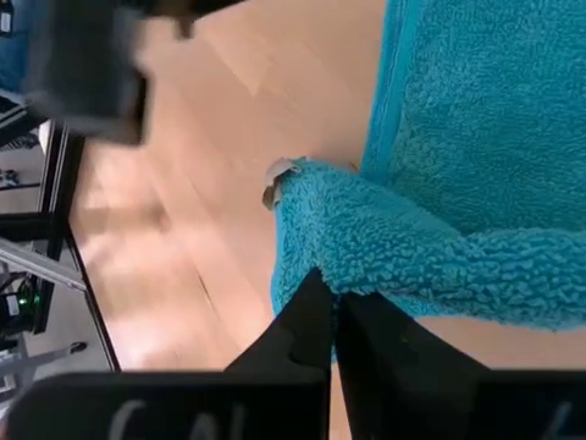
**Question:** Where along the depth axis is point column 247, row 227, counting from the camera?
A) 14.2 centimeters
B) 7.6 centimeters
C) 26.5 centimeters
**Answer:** C

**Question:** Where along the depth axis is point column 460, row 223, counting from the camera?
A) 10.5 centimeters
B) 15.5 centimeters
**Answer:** B

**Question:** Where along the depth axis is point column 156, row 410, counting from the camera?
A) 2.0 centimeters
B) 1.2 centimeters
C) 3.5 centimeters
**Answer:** C

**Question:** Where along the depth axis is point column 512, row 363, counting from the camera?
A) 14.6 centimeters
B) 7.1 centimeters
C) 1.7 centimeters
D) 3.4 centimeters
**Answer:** A

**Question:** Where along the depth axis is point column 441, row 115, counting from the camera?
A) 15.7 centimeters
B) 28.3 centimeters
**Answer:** A

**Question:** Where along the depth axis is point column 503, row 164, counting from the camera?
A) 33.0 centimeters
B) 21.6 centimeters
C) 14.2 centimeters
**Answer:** C

